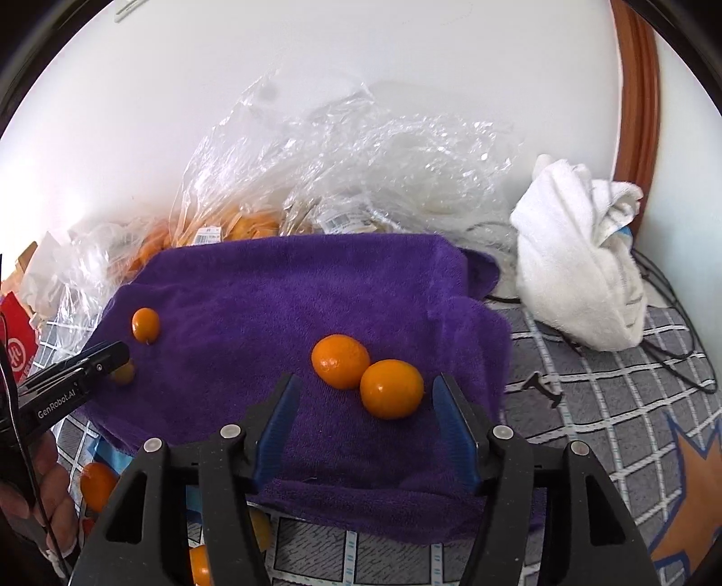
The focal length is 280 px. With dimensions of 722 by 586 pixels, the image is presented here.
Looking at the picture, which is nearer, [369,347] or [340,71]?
[369,347]

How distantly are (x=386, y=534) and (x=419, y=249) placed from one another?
0.679 ft

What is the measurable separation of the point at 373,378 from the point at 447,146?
0.239m

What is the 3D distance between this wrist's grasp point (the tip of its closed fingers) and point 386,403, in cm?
1.7

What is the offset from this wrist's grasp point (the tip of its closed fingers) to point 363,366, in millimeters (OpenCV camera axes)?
(-3, -3, 26)

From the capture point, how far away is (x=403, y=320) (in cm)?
20.6

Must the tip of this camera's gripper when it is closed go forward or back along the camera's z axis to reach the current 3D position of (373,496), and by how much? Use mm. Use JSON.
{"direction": "back", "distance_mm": 36}

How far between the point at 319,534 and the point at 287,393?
86 mm

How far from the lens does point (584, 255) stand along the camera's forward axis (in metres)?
0.149

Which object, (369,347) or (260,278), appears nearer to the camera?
(369,347)

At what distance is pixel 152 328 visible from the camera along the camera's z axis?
0.651ft

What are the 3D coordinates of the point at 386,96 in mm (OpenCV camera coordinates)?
(25, -262, 272)

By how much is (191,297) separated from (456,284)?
249 millimetres

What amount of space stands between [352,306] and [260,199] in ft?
0.674

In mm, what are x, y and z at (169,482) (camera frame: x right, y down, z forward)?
(-53, 48, 49)

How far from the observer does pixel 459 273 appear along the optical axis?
196 mm

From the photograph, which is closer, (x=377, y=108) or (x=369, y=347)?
(x=369, y=347)

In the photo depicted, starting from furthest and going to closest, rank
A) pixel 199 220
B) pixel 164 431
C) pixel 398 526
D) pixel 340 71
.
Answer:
pixel 199 220
pixel 340 71
pixel 164 431
pixel 398 526

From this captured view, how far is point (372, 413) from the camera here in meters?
0.144

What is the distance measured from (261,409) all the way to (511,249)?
27.5 cm

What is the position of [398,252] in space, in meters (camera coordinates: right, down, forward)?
(0.027, -0.047, 0.234)

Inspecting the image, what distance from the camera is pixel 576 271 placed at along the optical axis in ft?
0.504

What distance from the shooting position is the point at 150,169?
31.8 cm

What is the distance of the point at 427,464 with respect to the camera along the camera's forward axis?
12.6 cm

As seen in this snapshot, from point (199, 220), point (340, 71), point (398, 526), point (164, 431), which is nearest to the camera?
point (398, 526)

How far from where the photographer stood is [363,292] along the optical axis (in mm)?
231

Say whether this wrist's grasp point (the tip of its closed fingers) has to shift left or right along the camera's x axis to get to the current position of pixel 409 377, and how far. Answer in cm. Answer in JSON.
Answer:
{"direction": "right", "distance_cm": 2.1}
